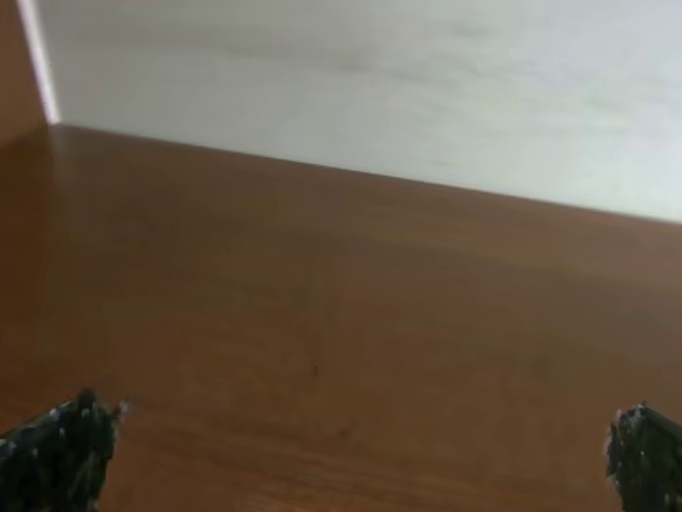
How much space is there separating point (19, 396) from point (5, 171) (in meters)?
0.352

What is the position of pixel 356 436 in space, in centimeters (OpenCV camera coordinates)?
(0.9, 10.4, 31.4)

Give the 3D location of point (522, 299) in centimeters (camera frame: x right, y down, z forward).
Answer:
(15.0, 3.6, 43.7)

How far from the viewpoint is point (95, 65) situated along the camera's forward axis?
65.6 centimetres

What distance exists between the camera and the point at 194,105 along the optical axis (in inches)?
25.57

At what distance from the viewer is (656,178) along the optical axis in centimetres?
55.6

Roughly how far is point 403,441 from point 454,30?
0.412 metres

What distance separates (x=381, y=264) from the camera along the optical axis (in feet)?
1.552

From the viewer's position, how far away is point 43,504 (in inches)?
3.14

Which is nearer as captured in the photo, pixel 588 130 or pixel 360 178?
pixel 588 130

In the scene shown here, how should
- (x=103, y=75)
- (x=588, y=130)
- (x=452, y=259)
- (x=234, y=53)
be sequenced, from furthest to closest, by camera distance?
(x=103, y=75) → (x=234, y=53) → (x=588, y=130) → (x=452, y=259)

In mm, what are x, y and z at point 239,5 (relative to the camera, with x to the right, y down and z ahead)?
(-109, -269, 577)

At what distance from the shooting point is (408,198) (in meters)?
0.588

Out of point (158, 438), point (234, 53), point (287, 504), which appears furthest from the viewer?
point (234, 53)

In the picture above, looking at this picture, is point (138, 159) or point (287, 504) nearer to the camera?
point (287, 504)

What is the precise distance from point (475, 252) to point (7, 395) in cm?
37.5

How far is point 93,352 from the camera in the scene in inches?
14.24

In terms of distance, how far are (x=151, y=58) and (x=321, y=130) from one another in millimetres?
216

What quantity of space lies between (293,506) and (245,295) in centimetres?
18.3

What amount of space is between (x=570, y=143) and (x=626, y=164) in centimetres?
6.5

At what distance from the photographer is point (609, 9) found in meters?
0.490

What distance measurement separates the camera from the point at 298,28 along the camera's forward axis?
0.574 m

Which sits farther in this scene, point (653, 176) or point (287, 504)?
point (653, 176)
